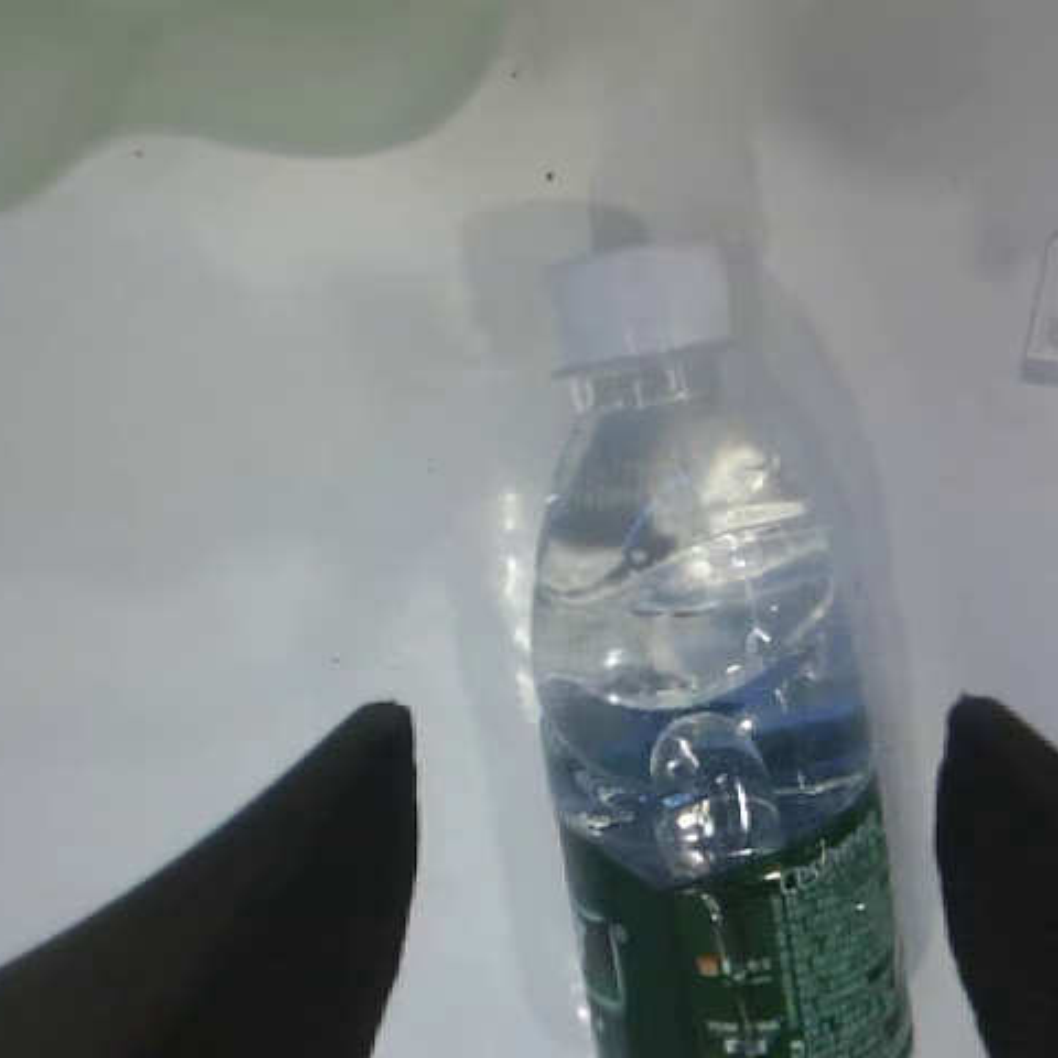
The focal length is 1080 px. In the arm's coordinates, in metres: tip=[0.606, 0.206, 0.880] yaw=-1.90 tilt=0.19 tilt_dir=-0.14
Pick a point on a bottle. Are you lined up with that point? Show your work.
Bottle: at (708, 748)
Where the gripper would land: (685, 635)
Error right in the image ≈ 0.004 m
Error up in the image ≈ -0.019 m
Image right, in the arm's axes = (cos(yaw), sin(yaw)) = (cos(-1.90), sin(-1.90)) = (-0.323, -0.946)
Image up, in the arm's axes = (-sin(yaw), cos(yaw)) = (0.946, -0.323)
Move = error right × image right + error up × image up = 0.004 × (-0.323, -0.946) + (-0.019) × (0.946, -0.323) = (-0.019, 0.002) m
Target = tip + move = (0.606, 0.206) + (-0.019, 0.002) = (0.587, 0.208) m
Distance to move = √((-0.019)² + 0.002²) = 0.019 m
Lined up (within 0.02 m)? 0.019 < 0.02, so yes
